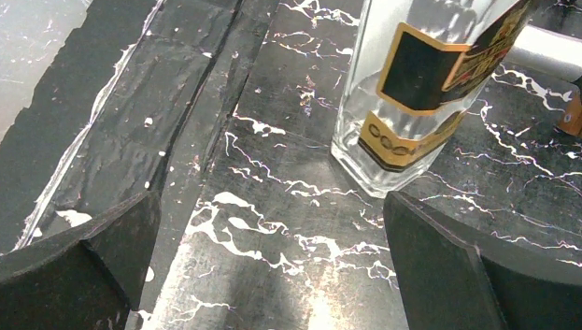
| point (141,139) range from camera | 0.316 m. |
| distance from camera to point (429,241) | 0.107 m. |
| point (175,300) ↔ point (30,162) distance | 0.151 m. |
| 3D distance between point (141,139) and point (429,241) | 0.263 m. |
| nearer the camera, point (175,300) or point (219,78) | Point (175,300). |
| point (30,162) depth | 0.296 m. |
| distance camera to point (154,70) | 0.334 m. |
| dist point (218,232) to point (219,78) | 0.131 m. |
